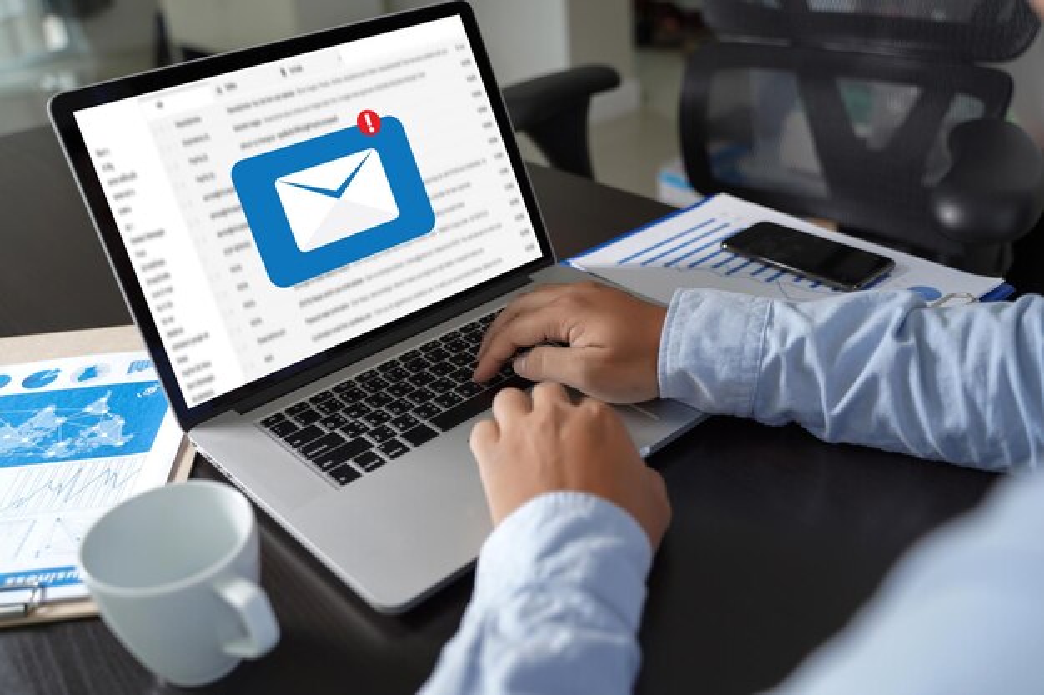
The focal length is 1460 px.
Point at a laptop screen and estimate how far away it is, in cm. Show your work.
Pixel: (307, 200)
Opposite edges: (127, 250), (504, 144)
Size in pixels = √((504 − 127)² + (250 − 144)²) = 392 px
Real size ≈ 26.8 cm
Distance = focal length × real size / size in pixels = 1460 × 26.8 / 392 = 99.8 cm
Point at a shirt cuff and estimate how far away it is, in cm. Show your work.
Pixel: (567, 554)
Opposite edges: (482, 549), (651, 557)
Size in pixels = √((651 − 482)² + (557 − 549)²) = 169 px
Real size ≈ 9.1 cm
Distance = focal length × real size / size in pixels = 1460 × 9.1 / 169 = 78.6 cm
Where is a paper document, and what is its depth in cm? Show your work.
Pixel: (726, 270)
Opposite edges: (569, 260), (1003, 280)
Size in pixels = √((1003 − 569)² + (280 − 260)²) = 434 px
Real size ≈ 33.5 cm
Distance = focal length × real size / size in pixels = 1460 × 33.5 / 434 = 112.7 cm
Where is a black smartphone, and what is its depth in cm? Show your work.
Pixel: (809, 255)
Opposite edges: (726, 239), (886, 272)
Size in pixels = √((886 − 726)² + (272 − 239)²) = 163 px
Real size ≈ 12.5 cm
Distance = focal length × real size / size in pixels = 1460 × 12.5 / 163 = 112.0 cm
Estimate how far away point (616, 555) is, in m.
0.788
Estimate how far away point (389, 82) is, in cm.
104.3
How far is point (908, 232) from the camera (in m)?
1.437
